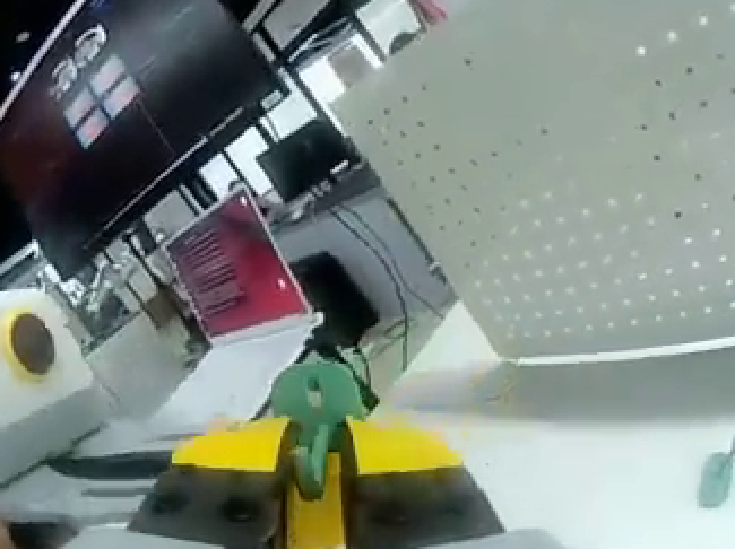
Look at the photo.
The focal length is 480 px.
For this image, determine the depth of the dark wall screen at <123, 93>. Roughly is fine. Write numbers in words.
twenty-five inches
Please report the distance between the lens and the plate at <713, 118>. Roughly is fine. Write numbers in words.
ten inches
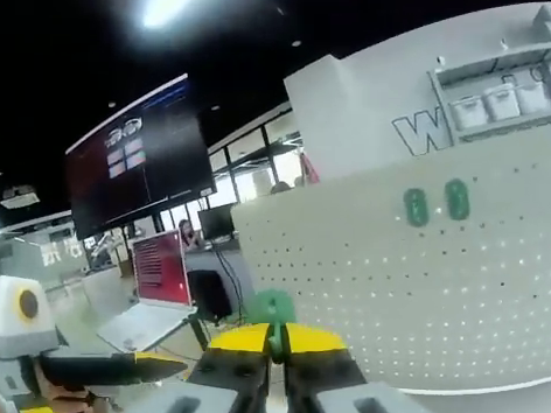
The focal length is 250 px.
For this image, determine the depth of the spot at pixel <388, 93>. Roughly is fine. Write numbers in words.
ninety-three inches
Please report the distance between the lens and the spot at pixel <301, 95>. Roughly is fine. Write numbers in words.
one hundred thirteen inches
